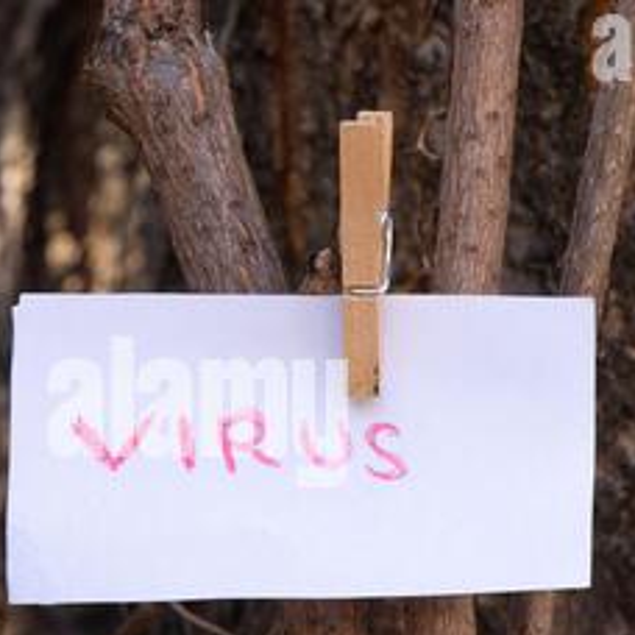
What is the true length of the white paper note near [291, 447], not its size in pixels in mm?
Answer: roughly 148 mm
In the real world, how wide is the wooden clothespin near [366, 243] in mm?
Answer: roughly 12 mm
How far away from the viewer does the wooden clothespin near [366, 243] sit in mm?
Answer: roughly 792 mm
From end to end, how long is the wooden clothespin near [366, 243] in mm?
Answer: roughly 71 mm
